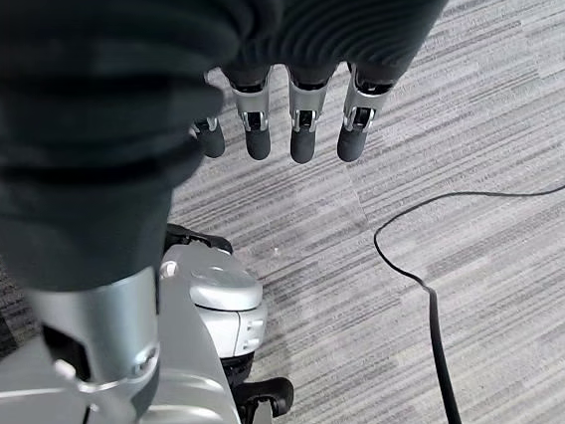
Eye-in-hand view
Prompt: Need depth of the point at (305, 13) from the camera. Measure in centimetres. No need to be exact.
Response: 7

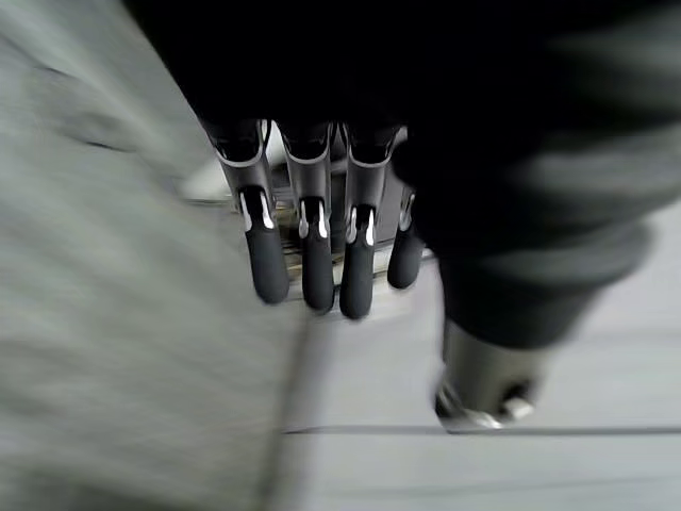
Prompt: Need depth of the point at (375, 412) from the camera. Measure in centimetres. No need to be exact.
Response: 58

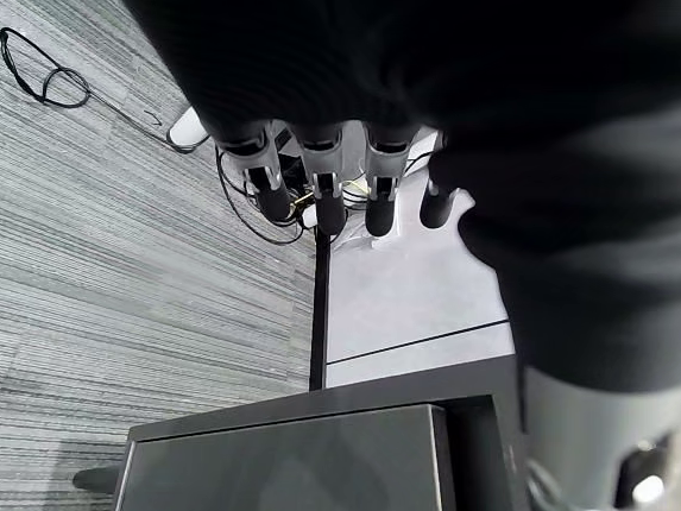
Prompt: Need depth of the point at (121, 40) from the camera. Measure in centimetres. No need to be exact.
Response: 72

